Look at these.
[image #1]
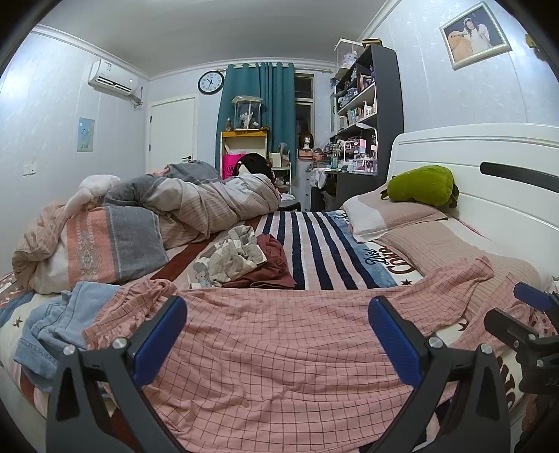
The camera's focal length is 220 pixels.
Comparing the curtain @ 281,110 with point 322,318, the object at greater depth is the curtain @ 281,110.
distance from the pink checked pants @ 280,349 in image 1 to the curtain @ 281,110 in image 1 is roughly 302.1 cm
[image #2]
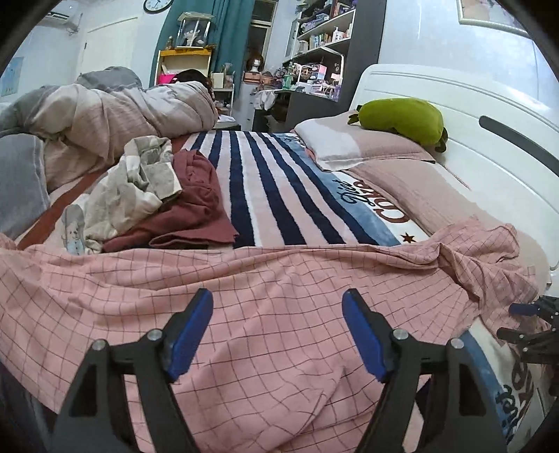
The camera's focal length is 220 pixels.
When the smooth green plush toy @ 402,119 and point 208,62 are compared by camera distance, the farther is point 208,62.
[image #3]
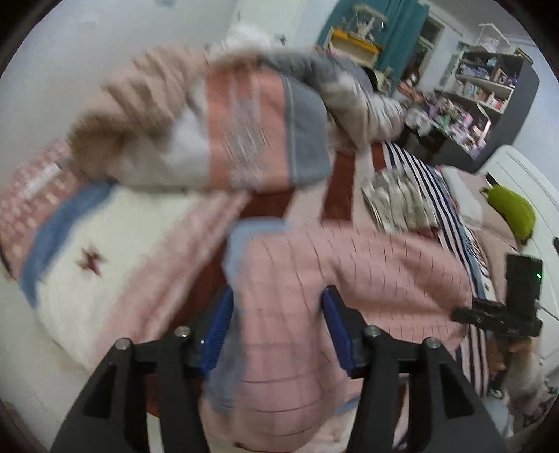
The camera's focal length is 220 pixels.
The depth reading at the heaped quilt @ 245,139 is 34.6 cm.
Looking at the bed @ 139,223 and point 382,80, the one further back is point 382,80.
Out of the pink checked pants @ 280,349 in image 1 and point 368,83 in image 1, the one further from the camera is point 368,83 in image 1.
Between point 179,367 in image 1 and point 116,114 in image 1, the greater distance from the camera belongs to point 116,114 in image 1.
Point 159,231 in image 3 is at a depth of 27.0 cm.
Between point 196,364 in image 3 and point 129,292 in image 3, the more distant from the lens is point 129,292 in image 3.
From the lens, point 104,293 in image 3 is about 18.5 cm away.
